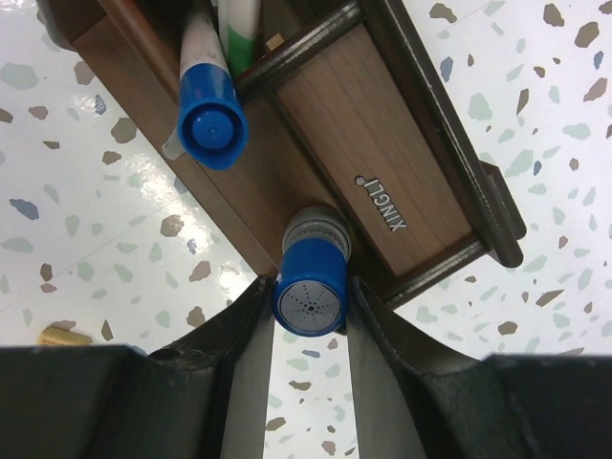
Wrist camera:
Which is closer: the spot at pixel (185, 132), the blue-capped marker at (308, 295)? The spot at pixel (185, 132)
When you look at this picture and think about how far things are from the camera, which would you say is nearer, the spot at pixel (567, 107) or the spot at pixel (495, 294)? The spot at pixel (567, 107)
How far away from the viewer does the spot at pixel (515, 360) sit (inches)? 1.3 inches
